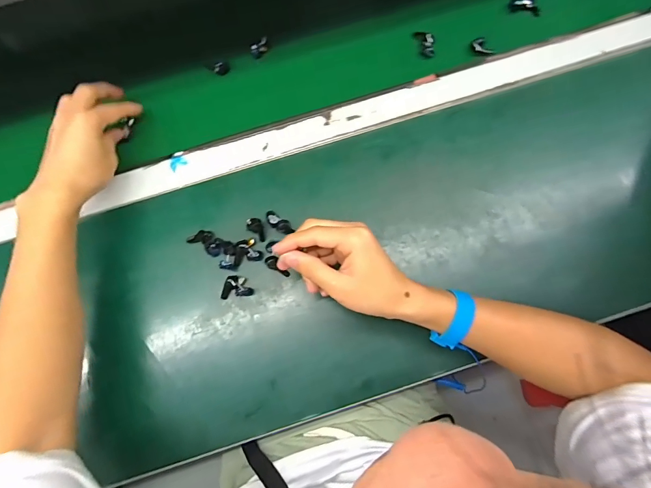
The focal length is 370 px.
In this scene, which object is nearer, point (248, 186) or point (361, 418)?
point (248, 186)

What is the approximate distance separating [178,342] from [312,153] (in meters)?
0.269

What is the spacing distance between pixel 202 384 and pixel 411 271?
0.867ft

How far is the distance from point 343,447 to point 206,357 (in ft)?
0.830

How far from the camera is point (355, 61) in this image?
756 mm

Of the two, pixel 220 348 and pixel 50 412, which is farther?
pixel 220 348

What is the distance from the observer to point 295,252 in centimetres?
35.1

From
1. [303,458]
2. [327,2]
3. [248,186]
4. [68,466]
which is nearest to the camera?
[68,466]

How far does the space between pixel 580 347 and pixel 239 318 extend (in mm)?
346

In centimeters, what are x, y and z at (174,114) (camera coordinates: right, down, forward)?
(-30.8, -26.5, 76.7)

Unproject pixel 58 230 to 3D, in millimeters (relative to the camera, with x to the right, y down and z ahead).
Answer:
(-258, -13, 364)

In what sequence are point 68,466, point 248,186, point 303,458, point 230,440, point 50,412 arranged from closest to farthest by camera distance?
point 68,466, point 50,412, point 230,440, point 248,186, point 303,458

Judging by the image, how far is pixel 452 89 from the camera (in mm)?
465

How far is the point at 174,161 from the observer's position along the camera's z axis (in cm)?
46.6

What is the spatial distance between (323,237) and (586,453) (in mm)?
290

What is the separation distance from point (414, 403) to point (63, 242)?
19.91 inches

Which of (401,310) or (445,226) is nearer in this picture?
(401,310)

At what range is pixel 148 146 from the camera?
0.753 meters

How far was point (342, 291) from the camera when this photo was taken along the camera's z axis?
13.40 inches

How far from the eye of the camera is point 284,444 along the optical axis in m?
0.552

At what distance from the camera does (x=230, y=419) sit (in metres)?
0.404

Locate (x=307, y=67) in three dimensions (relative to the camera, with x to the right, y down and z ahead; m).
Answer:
(-0.038, -0.369, 0.783)

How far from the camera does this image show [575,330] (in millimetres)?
352
